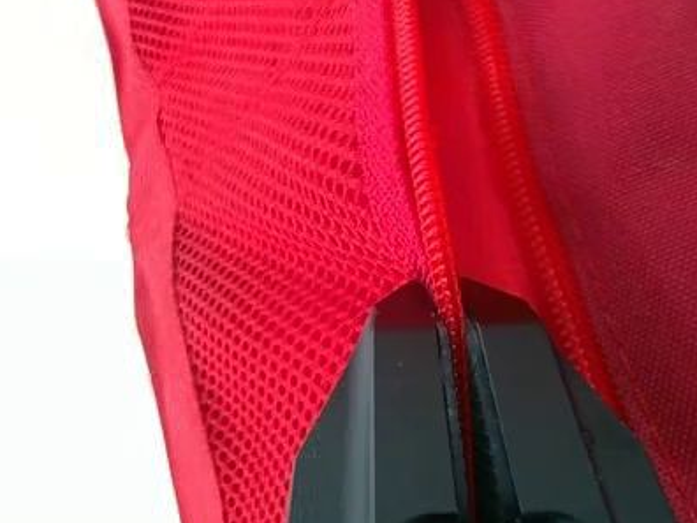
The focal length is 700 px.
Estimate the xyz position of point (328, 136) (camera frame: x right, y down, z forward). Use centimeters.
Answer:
(-0.3, -2.1, 11.8)

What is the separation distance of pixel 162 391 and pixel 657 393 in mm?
100

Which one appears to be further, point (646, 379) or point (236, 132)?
point (236, 132)

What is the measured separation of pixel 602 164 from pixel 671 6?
0.03 metres

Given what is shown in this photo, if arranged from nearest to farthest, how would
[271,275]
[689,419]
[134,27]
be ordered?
[689,419], [271,275], [134,27]

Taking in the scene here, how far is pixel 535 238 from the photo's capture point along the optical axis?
101 mm

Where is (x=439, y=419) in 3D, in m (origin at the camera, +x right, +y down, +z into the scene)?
(0.009, 0.015, 0.066)

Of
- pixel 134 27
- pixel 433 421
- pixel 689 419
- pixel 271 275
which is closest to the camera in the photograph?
pixel 433 421

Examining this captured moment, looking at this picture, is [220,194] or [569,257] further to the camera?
[220,194]

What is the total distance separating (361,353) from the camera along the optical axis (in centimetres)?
7.4

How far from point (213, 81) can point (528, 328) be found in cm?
10.4

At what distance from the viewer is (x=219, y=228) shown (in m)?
0.14

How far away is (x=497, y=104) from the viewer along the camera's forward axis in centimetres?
10.7

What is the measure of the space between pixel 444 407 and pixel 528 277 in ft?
0.13

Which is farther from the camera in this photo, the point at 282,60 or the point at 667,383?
the point at 282,60

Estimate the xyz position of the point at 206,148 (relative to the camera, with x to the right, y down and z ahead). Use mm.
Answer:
(-31, -24, 151)

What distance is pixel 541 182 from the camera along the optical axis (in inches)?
4.20

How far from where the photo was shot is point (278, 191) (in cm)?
12.8

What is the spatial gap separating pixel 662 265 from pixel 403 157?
0.132 ft

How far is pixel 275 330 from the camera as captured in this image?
12.3 cm

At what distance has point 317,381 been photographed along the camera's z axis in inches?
4.50

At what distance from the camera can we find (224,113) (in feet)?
0.48

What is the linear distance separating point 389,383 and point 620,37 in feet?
0.24
